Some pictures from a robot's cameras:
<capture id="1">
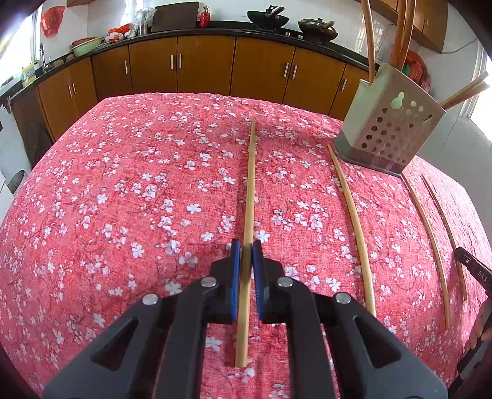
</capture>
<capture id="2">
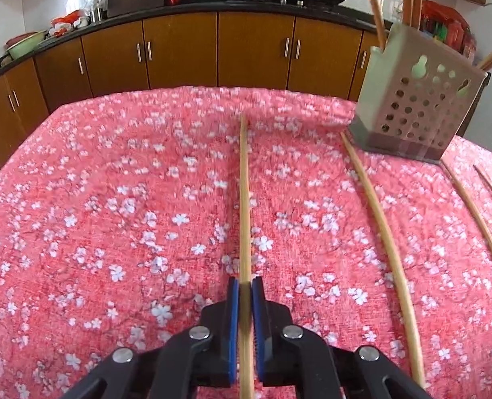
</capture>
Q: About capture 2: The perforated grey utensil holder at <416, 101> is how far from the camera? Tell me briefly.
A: 0.198 metres from the camera.
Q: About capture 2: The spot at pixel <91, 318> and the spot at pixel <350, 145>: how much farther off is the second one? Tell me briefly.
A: About 0.132 metres.
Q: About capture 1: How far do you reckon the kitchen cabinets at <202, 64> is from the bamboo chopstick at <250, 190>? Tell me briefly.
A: Just about 1.277 metres.
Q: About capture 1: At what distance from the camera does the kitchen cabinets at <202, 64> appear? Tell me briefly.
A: Estimated at 1.010 metres.
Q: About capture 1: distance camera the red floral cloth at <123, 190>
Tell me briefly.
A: 0.150 metres.
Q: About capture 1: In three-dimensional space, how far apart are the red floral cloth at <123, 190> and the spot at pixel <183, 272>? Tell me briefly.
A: They're about 0.099 metres apart.
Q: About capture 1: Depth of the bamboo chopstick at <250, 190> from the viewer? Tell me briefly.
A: 0.166 metres or so.
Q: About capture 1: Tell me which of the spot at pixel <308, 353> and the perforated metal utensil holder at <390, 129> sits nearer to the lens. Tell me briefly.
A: The spot at pixel <308, 353> is nearer the lens.
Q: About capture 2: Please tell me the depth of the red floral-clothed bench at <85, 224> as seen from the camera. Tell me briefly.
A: The camera is 0.158 metres from the red floral-clothed bench at <85, 224>.
